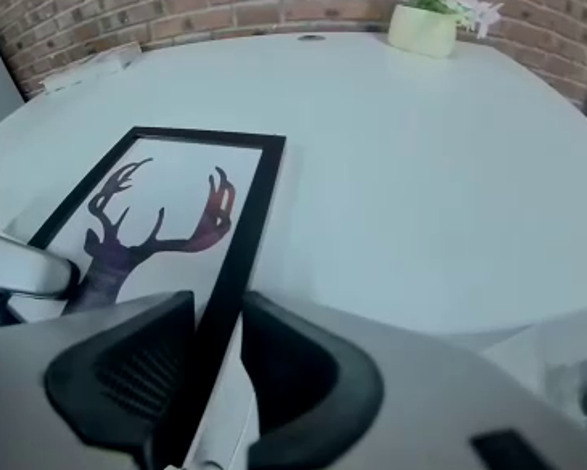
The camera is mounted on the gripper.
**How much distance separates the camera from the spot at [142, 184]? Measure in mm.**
155 millimeters

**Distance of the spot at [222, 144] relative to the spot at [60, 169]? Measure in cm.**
19.2 centimeters

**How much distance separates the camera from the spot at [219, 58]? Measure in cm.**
35.8 centimeters

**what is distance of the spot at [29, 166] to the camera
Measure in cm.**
17.4 centimeters

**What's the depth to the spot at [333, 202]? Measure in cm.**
17.1 centimeters

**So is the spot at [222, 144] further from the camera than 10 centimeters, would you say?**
yes

